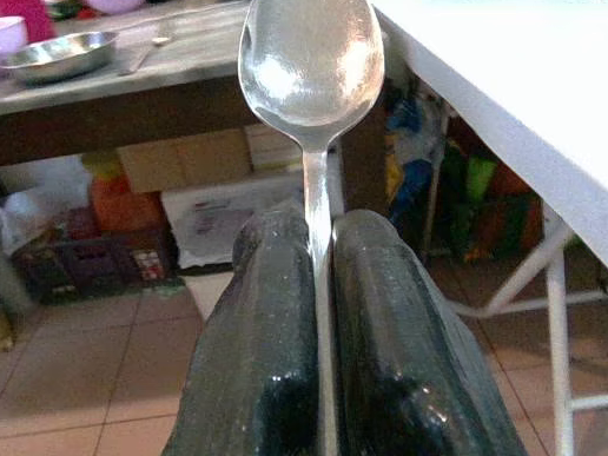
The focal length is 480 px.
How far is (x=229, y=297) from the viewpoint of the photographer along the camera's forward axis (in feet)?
0.24

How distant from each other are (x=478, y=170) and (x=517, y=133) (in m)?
0.74

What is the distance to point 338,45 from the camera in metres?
0.12

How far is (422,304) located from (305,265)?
0.02 m

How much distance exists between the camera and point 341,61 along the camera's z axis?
0.12m

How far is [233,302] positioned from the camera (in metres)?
0.07

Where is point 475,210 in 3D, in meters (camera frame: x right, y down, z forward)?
(0.381, -0.040, 1.079)

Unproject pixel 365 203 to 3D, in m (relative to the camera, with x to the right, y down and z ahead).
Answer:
(0.092, -0.038, 0.719)

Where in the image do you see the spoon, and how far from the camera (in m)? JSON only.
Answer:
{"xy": [311, 39], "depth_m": 0.122}

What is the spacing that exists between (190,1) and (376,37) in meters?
0.96

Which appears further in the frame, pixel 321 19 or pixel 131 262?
pixel 131 262

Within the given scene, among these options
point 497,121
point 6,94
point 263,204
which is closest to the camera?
point 497,121

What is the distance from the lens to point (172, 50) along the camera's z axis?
0.62m

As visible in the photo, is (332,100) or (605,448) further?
(605,448)

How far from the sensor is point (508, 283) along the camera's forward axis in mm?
827

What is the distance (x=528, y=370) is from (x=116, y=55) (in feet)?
3.06

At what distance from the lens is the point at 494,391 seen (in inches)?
2.46

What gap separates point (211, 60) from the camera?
1.817 feet
